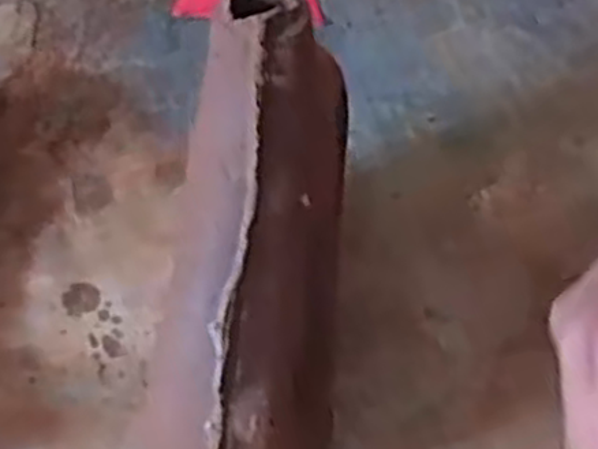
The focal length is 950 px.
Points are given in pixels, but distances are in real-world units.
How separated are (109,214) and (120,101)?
104 millimetres

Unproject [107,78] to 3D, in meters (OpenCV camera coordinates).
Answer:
(-0.137, -0.105, 0.670)

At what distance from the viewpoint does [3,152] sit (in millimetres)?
618

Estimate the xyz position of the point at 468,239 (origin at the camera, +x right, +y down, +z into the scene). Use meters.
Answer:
(0.099, 0.008, 0.602)

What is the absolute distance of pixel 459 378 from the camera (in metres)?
0.545

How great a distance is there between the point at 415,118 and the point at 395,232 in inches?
3.90

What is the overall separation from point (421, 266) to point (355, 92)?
0.145 m

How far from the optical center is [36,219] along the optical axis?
0.590 metres

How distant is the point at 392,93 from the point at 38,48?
0.257m

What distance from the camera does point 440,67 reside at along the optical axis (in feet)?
2.238

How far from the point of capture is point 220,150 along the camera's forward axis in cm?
35.6

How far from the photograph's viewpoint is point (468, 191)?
2.037 ft

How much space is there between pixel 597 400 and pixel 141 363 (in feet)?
0.824

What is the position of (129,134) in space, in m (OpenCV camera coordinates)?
(-0.115, -0.061, 0.638)

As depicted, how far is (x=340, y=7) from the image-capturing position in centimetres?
72.2

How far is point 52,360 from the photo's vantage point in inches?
20.83

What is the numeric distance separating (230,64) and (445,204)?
0.302m

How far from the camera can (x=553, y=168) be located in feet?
2.084
